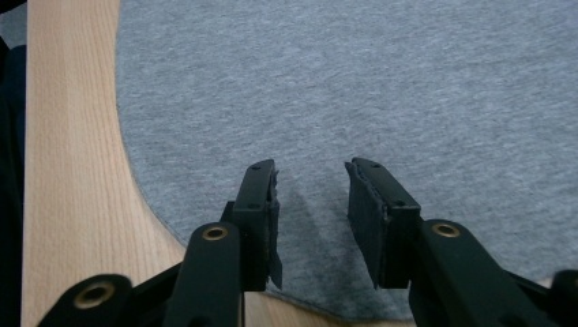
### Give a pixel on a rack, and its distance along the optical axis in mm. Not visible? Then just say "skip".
skip

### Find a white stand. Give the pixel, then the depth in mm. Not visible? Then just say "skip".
skip

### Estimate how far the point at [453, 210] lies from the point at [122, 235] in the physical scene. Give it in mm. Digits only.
179

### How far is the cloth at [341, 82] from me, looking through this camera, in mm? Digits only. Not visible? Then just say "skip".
187

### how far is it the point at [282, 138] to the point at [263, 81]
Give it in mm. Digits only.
45

